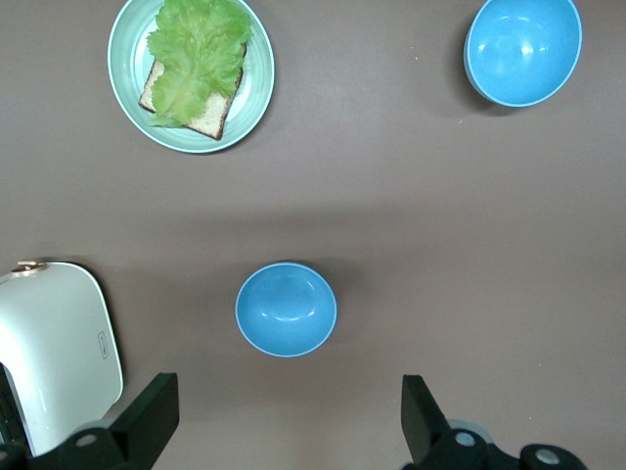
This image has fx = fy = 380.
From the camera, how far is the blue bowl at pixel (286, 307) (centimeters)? Around 55.2 cm.
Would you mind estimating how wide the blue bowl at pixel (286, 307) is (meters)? Around 0.133 m across.
